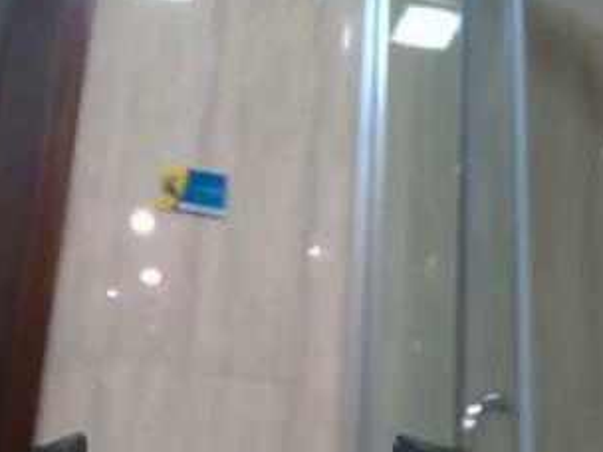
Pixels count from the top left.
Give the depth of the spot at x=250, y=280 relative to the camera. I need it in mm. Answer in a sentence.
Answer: Looking through the camera, the spot at x=250, y=280 is about 1135 millimetres away.
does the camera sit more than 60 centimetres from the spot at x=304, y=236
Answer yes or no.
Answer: Yes.
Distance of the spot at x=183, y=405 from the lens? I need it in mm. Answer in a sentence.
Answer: The distance from the camera to the spot at x=183, y=405 is 1056 millimetres.
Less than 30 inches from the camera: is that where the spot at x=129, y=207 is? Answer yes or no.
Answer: No.
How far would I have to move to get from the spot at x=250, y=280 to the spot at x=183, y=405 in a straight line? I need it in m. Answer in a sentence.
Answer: The real-world distance between the spot at x=250, y=280 and the spot at x=183, y=405 is approximately 0.202 metres.
